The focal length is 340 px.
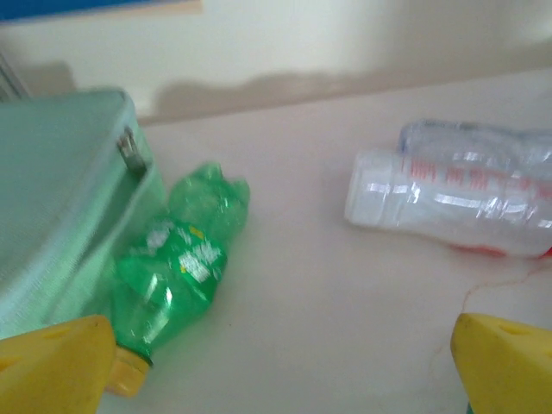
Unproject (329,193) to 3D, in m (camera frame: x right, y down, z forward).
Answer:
(0.047, -0.012, 0.304)

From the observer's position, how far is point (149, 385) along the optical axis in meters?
0.201

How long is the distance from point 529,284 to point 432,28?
1.111 ft

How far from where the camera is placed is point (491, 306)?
0.692ft

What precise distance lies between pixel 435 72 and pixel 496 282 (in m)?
0.335

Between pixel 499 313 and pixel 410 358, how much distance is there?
0.066m

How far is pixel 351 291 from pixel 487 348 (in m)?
0.154

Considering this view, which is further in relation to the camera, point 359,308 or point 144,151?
point 144,151

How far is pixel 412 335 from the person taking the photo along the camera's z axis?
8.03 inches

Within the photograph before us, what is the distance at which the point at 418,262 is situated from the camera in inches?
9.48

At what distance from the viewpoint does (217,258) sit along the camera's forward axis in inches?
8.48

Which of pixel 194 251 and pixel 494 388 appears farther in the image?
pixel 194 251

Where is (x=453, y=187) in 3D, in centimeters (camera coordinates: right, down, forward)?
(11.2, -1.2, 21.3)

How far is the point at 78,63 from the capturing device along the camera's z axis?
0.419m

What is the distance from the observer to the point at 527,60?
17.80 inches

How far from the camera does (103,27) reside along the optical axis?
1.293 ft

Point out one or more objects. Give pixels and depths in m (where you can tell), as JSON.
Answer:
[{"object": "green bottle", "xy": [172, 276], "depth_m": 0.193}, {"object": "clear red-labelled bottle", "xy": [457, 198]}]

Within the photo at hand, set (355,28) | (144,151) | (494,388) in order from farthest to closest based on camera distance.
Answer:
(355,28), (144,151), (494,388)
